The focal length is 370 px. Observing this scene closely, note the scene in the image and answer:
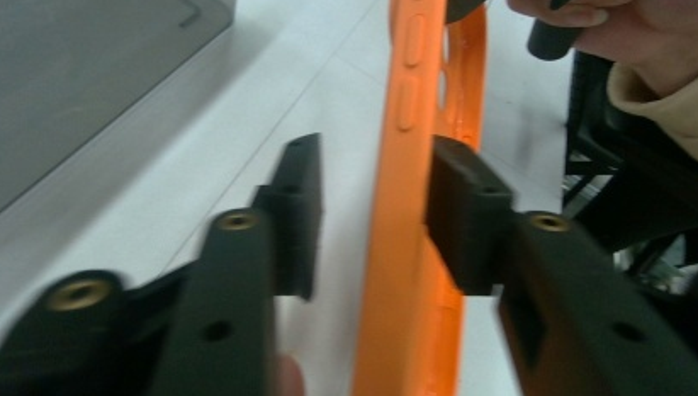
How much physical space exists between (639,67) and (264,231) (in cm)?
25.2

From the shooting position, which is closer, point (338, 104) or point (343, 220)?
point (343, 220)

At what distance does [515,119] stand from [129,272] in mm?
289

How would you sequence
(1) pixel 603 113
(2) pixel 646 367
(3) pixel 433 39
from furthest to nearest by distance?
(1) pixel 603 113
(3) pixel 433 39
(2) pixel 646 367

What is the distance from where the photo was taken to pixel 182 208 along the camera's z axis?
6.73 inches

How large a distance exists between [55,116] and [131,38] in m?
0.064

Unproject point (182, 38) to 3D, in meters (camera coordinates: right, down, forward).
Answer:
(-0.098, -0.094, 0.213)

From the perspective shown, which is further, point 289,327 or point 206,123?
point 206,123

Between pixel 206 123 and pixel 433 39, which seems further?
pixel 206 123

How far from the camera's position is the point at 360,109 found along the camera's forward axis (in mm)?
243

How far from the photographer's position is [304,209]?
0.272ft

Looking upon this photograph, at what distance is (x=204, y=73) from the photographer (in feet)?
0.689

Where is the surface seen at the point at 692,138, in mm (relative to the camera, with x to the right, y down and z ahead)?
(221, -38, 237)

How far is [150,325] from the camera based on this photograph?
64mm

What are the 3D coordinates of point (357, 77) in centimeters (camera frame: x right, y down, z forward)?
(0.6, -8.4, 25.6)

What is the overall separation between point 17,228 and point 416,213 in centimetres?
15.9

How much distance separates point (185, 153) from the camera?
0.184 m

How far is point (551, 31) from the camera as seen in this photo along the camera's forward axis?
205 millimetres

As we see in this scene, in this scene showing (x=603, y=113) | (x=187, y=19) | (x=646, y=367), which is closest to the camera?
(x=646, y=367)

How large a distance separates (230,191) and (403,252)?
0.125 m

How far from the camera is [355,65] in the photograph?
0.261m

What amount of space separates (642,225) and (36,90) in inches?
19.26

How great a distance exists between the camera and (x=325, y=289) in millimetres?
178
